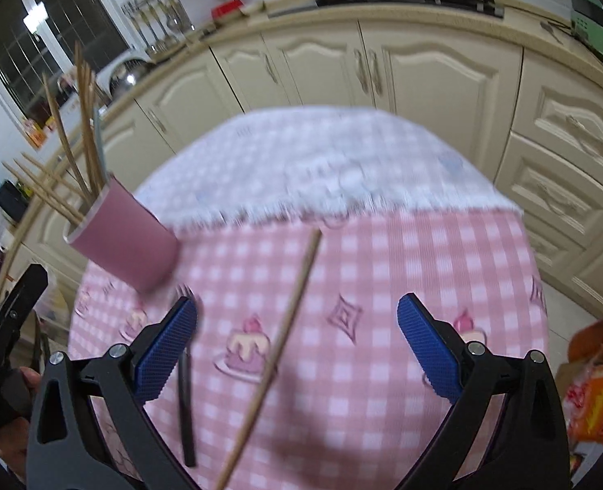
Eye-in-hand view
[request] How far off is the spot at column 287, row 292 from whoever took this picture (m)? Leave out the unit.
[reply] 0.191
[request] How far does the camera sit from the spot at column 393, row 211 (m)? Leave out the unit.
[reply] 0.196
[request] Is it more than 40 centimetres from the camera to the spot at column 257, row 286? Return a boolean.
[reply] False
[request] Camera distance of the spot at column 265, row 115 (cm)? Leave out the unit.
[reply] 33.1
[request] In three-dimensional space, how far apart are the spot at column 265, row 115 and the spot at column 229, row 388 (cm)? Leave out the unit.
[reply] 34.1
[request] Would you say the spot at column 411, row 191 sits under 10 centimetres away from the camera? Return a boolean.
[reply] False
